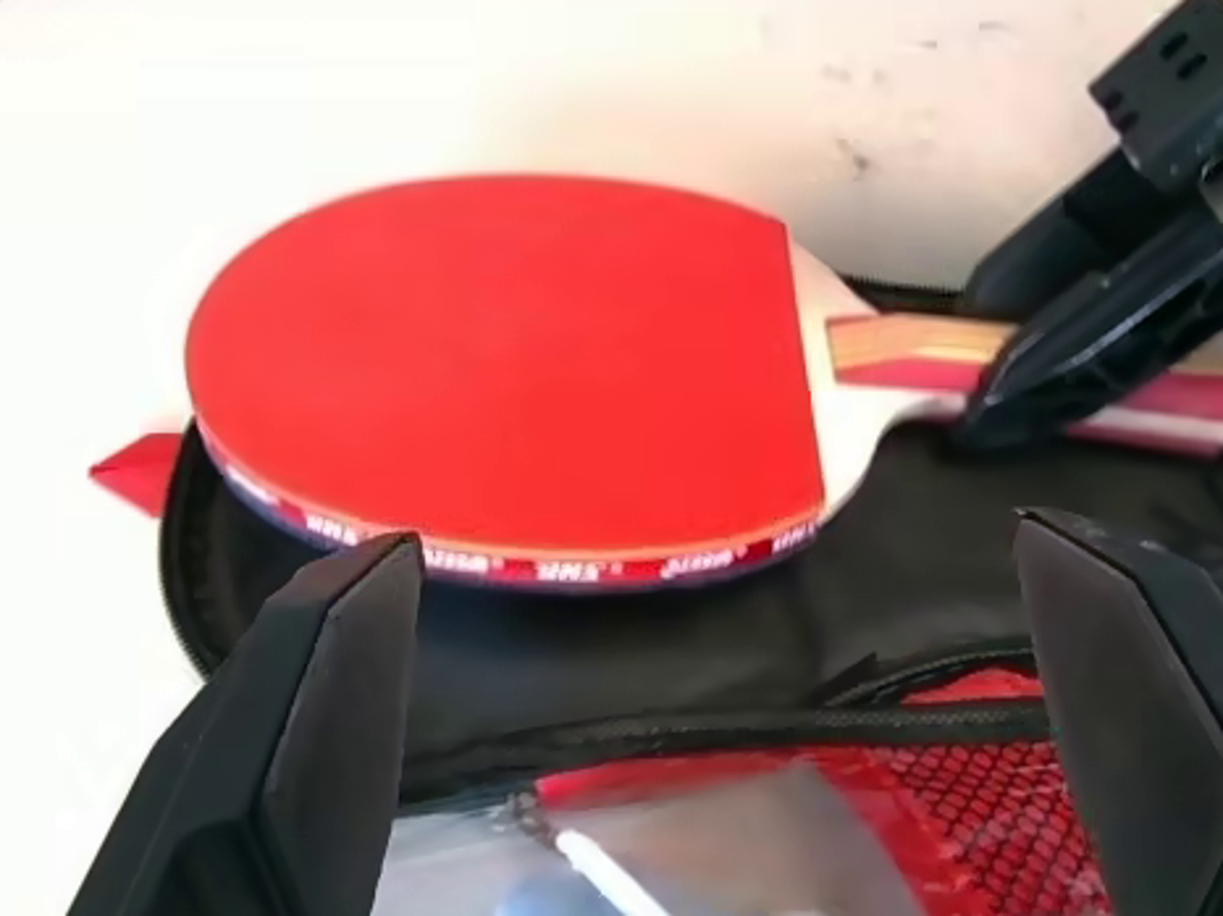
Relative to the camera, the ping-pong paddle located at <594, 384> sits at a depth of 24 cm.
The longest visible dimension of the ping-pong paddle located at <594, 384> is 19 cm.
